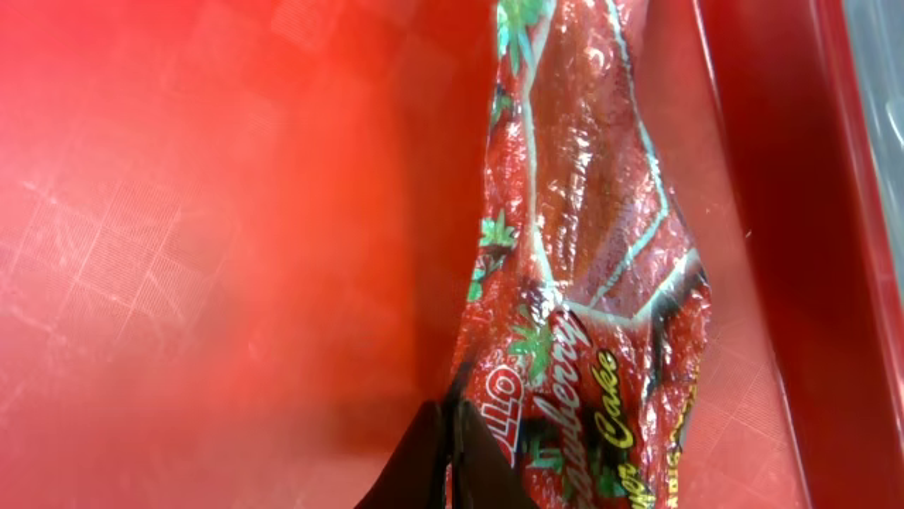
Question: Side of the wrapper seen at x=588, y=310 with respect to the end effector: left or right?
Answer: Right

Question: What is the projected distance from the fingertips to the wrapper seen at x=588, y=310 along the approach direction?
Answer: About 0.010 metres

